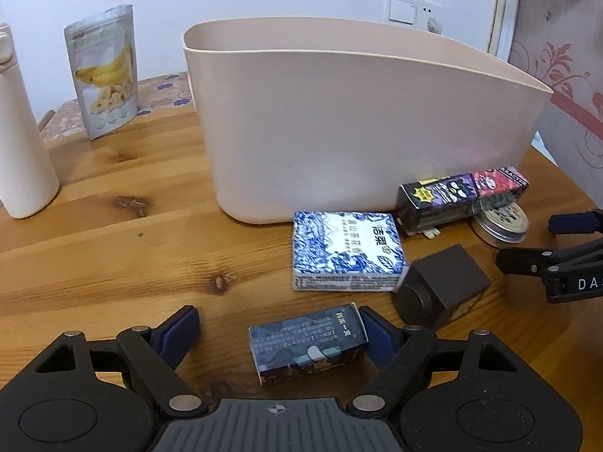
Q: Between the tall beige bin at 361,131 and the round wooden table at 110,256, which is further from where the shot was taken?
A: the round wooden table
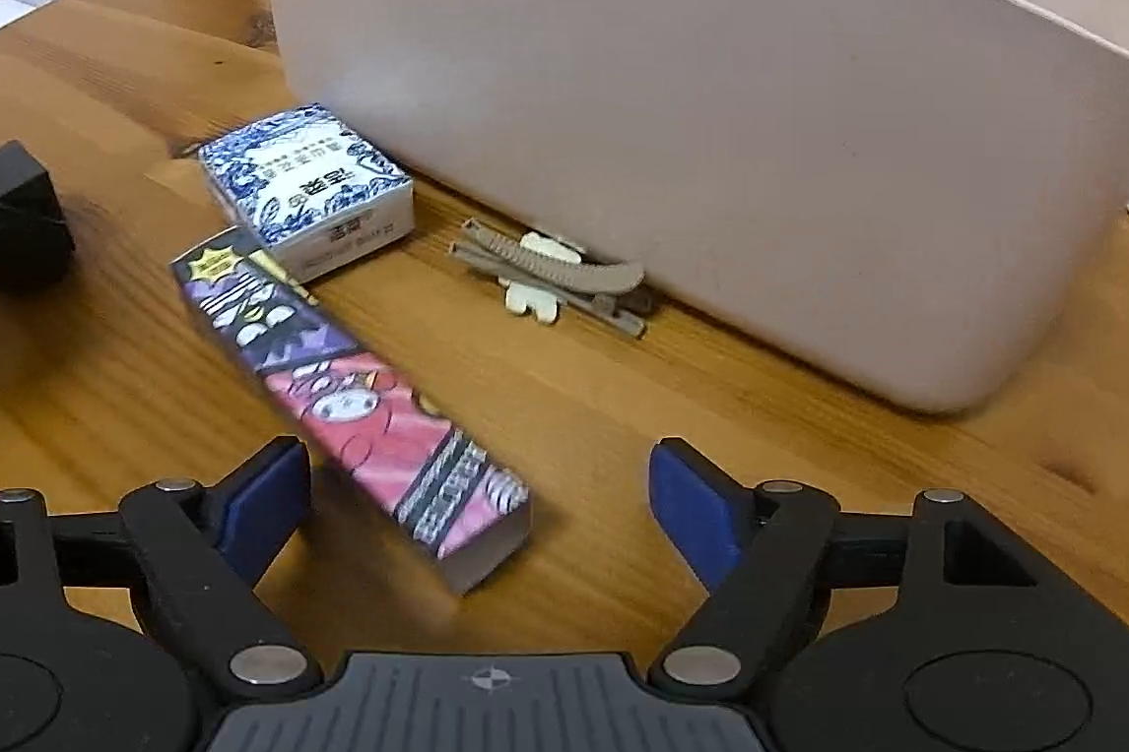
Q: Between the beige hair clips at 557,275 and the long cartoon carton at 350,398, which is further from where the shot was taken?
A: the beige hair clips
